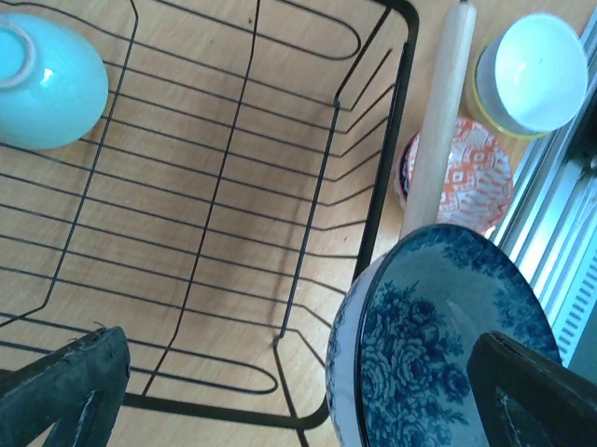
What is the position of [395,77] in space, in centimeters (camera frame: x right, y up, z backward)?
(11.6, 16.8, -42.5)

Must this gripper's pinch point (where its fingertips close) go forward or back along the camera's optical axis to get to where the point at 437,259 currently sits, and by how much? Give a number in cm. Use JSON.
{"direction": "forward", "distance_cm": 7.6}

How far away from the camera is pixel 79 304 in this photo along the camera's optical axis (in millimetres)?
348

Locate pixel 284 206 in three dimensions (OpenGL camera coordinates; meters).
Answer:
(-0.012, 0.015, -0.390)

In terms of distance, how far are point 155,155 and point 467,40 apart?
0.291m

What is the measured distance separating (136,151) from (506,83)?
39.1cm

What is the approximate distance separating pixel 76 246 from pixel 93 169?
0.251ft

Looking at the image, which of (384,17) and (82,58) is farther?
(82,58)

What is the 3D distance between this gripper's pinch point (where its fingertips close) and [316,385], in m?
0.321

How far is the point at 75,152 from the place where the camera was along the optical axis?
1.162 ft

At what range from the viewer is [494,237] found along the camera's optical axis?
43.5 centimetres

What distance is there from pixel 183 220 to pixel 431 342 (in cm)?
26.7

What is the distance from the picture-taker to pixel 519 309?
0.170 m

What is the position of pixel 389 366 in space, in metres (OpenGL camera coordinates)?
(0.045, -0.070, -0.174)

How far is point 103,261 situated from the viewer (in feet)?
1.153

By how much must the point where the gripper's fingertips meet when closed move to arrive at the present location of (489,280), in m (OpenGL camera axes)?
(0.092, 0.005, -0.079)

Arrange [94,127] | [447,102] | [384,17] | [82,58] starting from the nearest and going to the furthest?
[447,102], [384,17], [82,58], [94,127]

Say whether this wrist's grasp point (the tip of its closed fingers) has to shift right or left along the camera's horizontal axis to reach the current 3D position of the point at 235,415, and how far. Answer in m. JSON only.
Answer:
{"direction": "left", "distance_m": 0.038}

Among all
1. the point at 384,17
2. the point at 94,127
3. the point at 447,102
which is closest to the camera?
the point at 447,102

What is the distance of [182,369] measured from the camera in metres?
0.360

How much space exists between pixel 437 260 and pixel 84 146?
1.126ft

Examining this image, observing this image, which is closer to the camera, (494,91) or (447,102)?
(447,102)

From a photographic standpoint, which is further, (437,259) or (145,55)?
(145,55)

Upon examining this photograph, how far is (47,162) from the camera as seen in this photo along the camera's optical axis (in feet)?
1.145

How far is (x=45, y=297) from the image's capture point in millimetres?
343

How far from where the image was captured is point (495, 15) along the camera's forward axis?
45.8cm

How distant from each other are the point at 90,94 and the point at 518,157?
47.6cm
